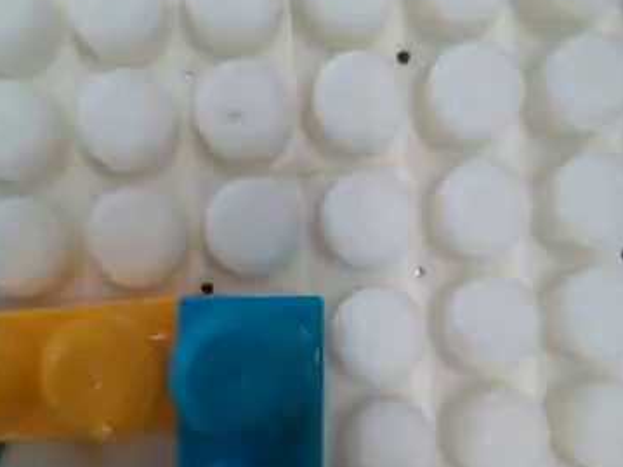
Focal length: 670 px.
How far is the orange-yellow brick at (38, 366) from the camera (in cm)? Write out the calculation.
True size ≈ 3.0 cm
Endpoints: (34, 309), (45, 439)
Apparent size = √((45 − 34)² + (439 − 309)²) = 130 px
Distance from the camera = focal length × true size ÷ apparent size = 670 × 3.0 ÷ 130 = 15.5 cm
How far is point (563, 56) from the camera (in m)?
0.18
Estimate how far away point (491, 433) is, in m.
0.18
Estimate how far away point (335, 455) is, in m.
0.19
